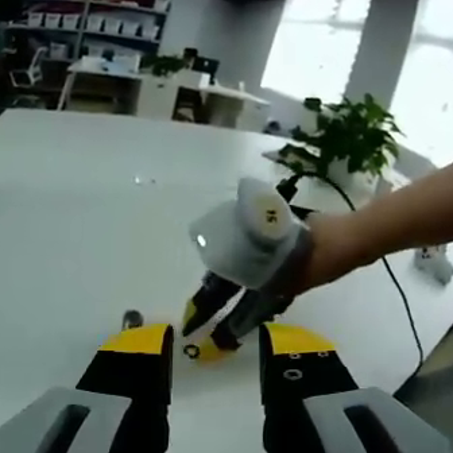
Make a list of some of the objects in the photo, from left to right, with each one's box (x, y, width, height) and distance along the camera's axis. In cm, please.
- white office chair: [9, 47, 40, 42], 317.1 cm
- white desk: [57, 57, 85, 54], 260.6 cm
- white desk: [135, 76, 136, 56], 277.7 cm
- green potted plant: [140, 55, 46, 22], 304.4 cm
- black computer monitor: [191, 55, 29, 27], 340.7 cm
- green potted plant: [279, 94, 121, 91], 89.1 cm

